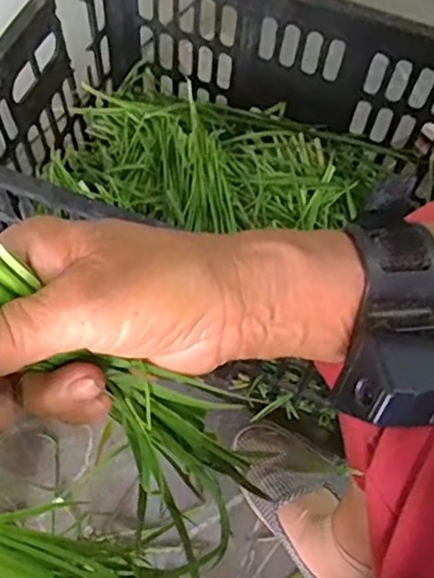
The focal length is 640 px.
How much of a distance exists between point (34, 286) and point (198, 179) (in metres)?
0.479

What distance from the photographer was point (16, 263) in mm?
225

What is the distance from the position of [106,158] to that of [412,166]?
352 mm

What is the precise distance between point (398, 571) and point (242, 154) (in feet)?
1.614

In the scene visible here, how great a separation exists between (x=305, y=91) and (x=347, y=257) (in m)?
0.542

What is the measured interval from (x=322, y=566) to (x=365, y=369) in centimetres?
40.4

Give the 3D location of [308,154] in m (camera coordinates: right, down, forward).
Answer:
(0.103, -0.149, 0.756)

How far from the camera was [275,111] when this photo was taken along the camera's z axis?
795mm

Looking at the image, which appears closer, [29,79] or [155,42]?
[29,79]

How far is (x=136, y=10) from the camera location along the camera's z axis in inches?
30.47

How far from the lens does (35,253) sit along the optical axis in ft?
0.756

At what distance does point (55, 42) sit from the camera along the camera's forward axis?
2.271 ft

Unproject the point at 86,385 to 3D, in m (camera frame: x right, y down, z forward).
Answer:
(-0.049, 0.036, 0.232)

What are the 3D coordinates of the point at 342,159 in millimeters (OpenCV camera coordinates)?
(141, -143, 757)

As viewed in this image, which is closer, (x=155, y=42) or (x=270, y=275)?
(x=270, y=275)

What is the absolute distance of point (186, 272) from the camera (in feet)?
0.733

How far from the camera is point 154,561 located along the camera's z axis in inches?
24.67

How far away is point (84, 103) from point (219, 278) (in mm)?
613

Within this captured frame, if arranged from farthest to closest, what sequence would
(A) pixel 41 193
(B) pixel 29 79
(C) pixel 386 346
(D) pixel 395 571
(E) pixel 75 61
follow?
(E) pixel 75 61 → (B) pixel 29 79 → (A) pixel 41 193 → (D) pixel 395 571 → (C) pixel 386 346

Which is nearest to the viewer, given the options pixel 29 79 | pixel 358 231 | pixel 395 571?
pixel 358 231

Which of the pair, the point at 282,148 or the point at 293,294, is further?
the point at 282,148

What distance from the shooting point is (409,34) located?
660 millimetres

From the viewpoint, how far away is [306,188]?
2.361 feet
